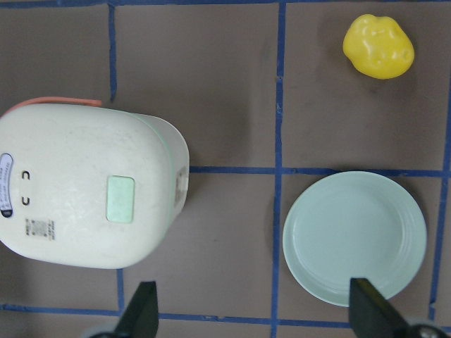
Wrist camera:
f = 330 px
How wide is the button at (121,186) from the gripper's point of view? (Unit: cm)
2.5cm
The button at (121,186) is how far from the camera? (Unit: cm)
30.8cm
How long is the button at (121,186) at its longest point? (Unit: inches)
1.8in
